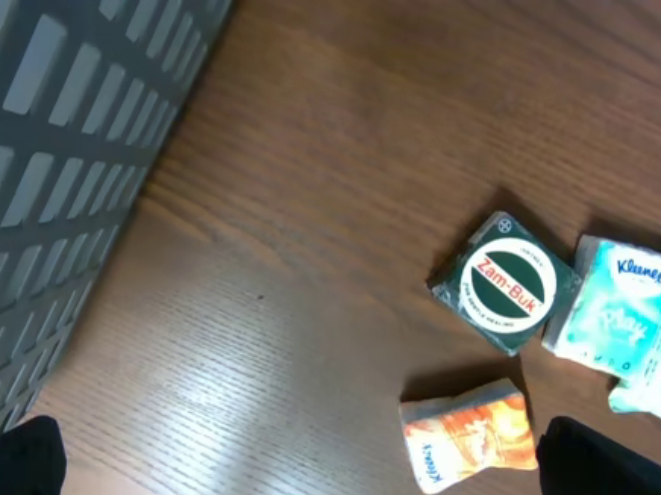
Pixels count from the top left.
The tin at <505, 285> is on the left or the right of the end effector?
right
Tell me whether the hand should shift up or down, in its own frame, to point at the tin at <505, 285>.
down
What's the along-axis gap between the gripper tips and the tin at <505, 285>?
about 18.4 centimetres
